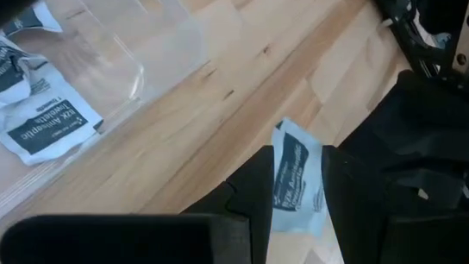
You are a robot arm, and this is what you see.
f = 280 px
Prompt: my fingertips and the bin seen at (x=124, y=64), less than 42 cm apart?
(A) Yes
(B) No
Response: A

